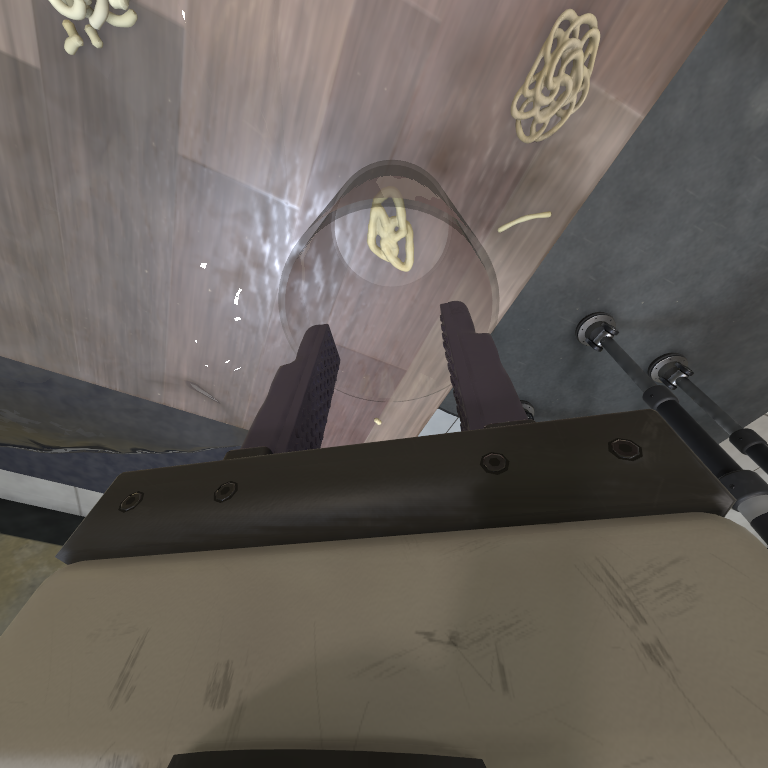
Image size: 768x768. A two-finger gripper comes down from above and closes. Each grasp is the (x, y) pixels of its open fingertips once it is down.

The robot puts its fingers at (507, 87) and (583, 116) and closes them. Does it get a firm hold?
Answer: Yes

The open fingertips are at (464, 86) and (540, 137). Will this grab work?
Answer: No

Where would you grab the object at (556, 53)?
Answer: [[514, 58], [592, 110]]

